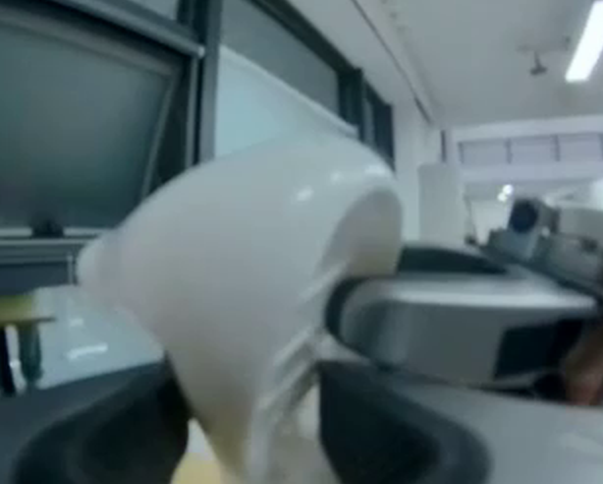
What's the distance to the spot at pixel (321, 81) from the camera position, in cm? 218.2 cm
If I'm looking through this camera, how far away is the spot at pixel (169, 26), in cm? 84.3 cm
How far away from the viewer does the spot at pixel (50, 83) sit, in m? 0.674 m
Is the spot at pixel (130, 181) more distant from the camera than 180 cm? no
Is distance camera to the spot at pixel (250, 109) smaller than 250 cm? yes
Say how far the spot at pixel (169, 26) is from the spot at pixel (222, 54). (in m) 0.397 m
